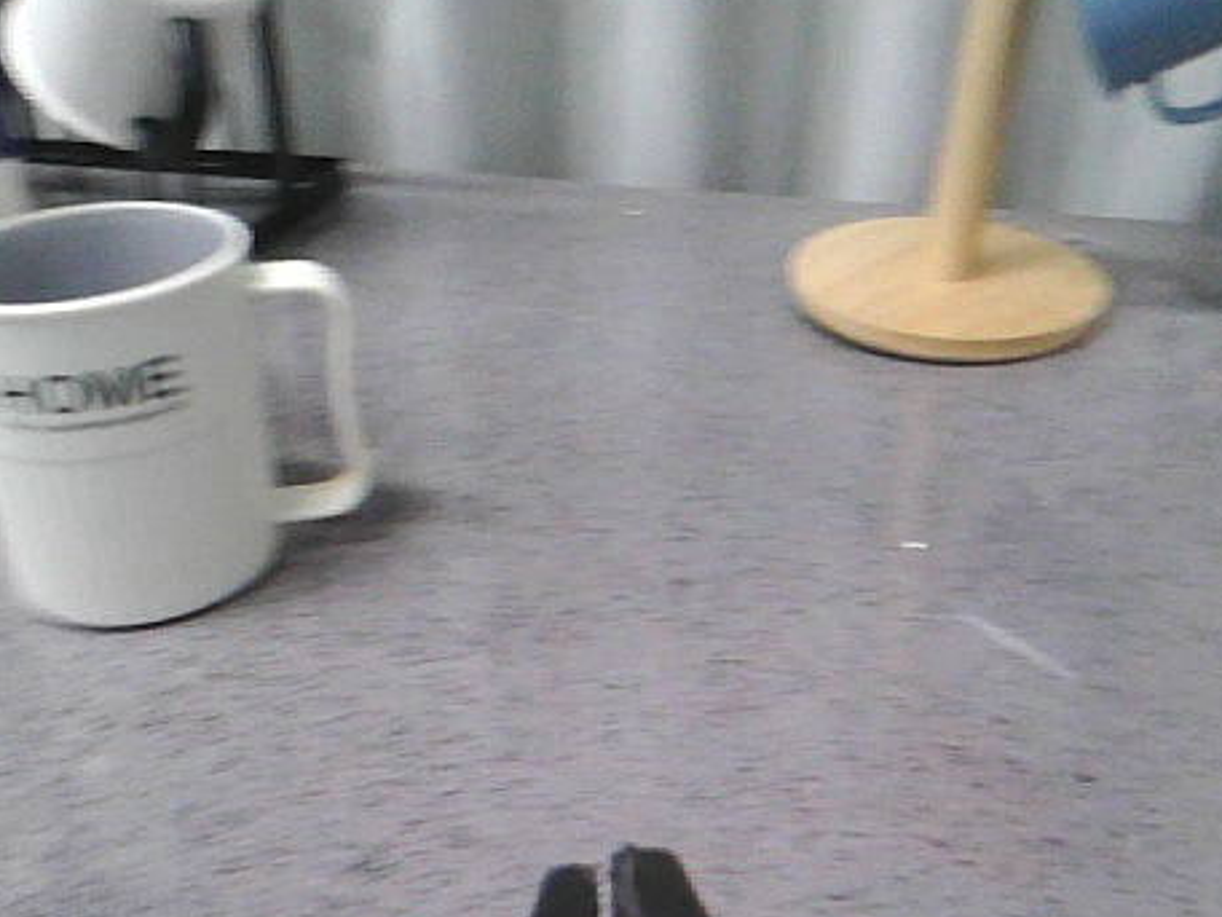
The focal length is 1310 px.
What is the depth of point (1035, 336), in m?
0.48
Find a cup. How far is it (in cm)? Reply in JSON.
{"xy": [95, 331], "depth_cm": 30.8}
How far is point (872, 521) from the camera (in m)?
0.40
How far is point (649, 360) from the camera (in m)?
0.50
